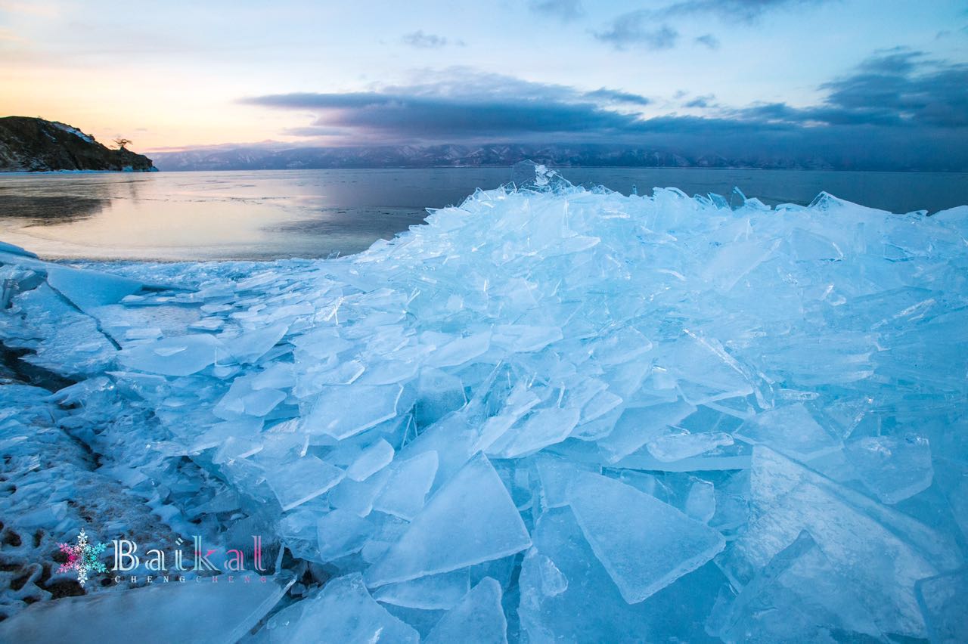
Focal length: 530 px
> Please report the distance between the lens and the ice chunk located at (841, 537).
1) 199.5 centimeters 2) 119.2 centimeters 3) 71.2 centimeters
2)
